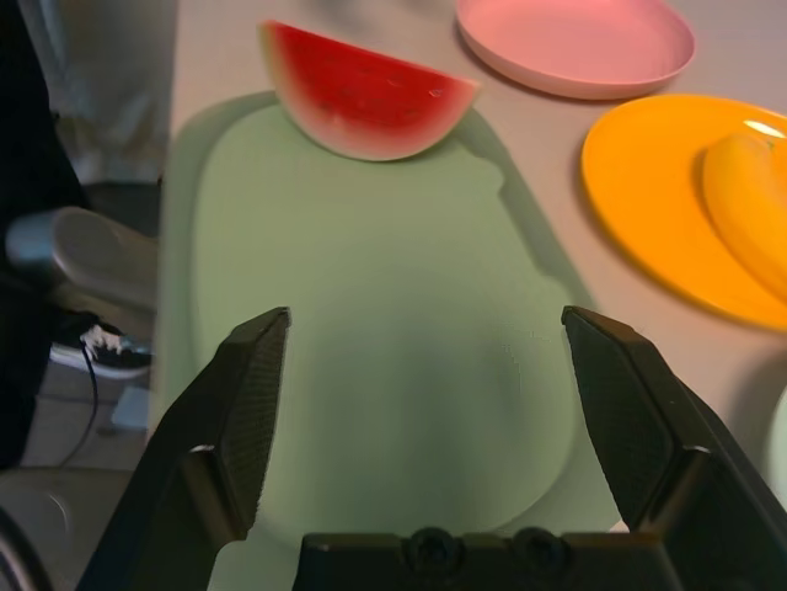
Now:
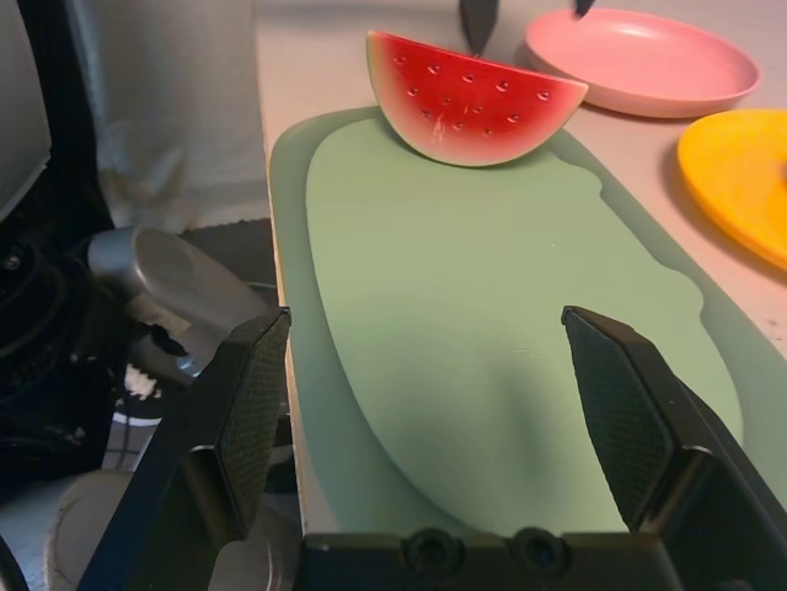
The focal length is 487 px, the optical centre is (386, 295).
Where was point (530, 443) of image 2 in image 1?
[368, 461]
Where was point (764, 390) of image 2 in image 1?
hidden
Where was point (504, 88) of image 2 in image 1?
[397, 83]
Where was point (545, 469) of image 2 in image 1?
[377, 487]
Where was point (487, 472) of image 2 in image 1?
[322, 489]
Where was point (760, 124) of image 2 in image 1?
[678, 113]
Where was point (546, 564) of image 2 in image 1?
on the gripper
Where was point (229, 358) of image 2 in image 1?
on the gripper
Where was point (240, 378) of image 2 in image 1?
on the gripper
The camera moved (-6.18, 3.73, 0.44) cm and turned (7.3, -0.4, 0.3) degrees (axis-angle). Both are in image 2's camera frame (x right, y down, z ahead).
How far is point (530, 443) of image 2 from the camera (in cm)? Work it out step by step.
In image 1: (368, 461)
Lens distortion: small
Without the rotation = (368, 461) rotated by (-7.3, 0.4, -0.3) degrees = (372, 534)
Parallax in x = 372 − 530 = -158 px
Pixels from centre = 372 − 386 = -14 px
Depth = (focal length × move right − pixels from centre × move ahead) / parallax = (487 × (-6.18) − (-14) × 0.44) / (-158) = (-3009.66 − (-6.16)) / (-158) = -3003.5 / (-158) = 19.0 cm
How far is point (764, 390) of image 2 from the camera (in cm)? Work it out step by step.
In image 1: hidden, so can't triangulate
Estimated depth ≈ 20.6 cm
